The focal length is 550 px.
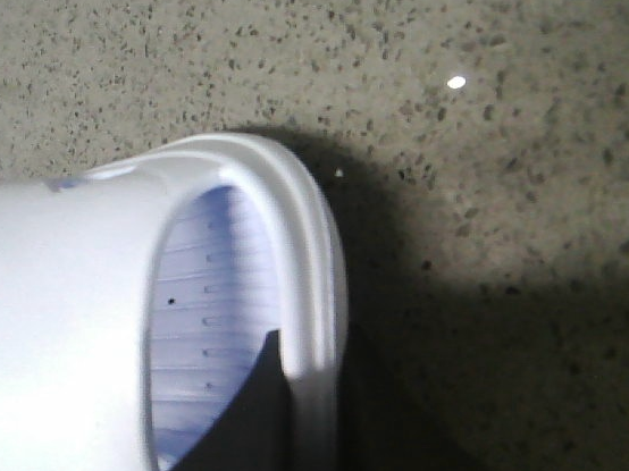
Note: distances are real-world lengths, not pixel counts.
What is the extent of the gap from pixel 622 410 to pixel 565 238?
3.2 cm

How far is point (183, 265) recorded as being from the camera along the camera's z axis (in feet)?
0.496

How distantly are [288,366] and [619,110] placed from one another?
76mm

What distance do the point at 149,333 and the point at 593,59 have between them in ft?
0.335

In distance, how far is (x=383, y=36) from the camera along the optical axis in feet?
0.438

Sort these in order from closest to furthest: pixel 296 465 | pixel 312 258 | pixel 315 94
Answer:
1. pixel 296 465
2. pixel 312 258
3. pixel 315 94

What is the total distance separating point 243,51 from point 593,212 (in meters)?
0.106

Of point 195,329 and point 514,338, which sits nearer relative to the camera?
point 514,338

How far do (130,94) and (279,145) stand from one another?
0.304 feet

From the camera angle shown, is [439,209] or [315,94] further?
[315,94]

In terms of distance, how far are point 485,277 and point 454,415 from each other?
31 mm

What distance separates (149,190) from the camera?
0.129 meters

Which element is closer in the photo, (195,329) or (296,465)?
(296,465)

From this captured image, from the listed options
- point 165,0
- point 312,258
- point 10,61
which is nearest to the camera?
point 312,258

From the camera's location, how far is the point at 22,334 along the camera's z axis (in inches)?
4.87

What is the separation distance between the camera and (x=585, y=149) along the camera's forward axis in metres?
0.105

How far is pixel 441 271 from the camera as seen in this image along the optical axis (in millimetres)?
123

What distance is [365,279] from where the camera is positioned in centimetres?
13.5

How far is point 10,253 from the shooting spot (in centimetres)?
13.2

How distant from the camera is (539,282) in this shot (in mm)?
110

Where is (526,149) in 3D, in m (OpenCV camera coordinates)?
(0.043, -0.017, 0.112)

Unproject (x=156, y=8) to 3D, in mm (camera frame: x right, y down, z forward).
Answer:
(-54, -77, 189)

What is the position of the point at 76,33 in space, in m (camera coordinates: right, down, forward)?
(-0.094, -0.080, 0.221)
